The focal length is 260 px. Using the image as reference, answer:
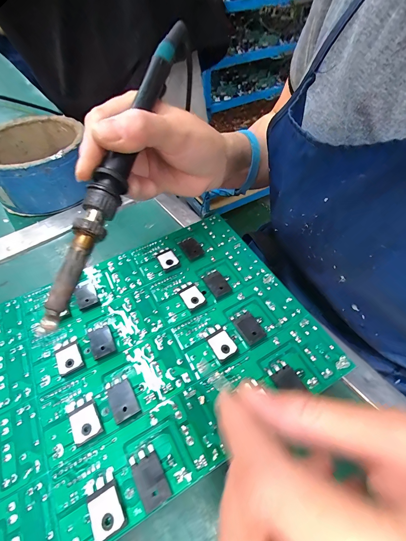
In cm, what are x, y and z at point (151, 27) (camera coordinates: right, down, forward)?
(-9.2, -43.5, 45.9)

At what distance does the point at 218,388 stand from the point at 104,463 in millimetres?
76

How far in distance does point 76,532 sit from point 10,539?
33mm

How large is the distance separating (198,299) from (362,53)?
0.633 ft

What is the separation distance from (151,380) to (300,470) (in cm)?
11.6

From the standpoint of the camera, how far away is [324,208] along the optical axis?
178 millimetres

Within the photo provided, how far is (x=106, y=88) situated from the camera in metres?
0.438

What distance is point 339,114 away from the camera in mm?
187

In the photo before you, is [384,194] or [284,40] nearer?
[384,194]

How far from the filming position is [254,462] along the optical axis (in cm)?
7.8

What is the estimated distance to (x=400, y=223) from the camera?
5.41 inches

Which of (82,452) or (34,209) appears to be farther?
(34,209)

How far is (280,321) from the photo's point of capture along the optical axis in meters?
0.190

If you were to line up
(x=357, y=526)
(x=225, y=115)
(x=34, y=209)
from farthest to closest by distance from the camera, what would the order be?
(x=225, y=115), (x=34, y=209), (x=357, y=526)

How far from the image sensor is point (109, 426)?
0.155 metres

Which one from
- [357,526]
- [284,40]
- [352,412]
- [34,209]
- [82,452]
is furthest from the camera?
[284,40]

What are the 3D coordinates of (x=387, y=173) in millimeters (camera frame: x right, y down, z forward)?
(94, -49, 131)

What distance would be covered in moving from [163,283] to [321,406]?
14.6 cm

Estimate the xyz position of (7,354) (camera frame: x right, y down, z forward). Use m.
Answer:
(-0.140, 0.060, 0.183)

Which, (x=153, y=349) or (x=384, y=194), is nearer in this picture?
(x=384, y=194)

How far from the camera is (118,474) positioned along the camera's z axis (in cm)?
14.1

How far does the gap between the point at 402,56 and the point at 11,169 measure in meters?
0.321

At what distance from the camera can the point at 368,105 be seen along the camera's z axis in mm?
158
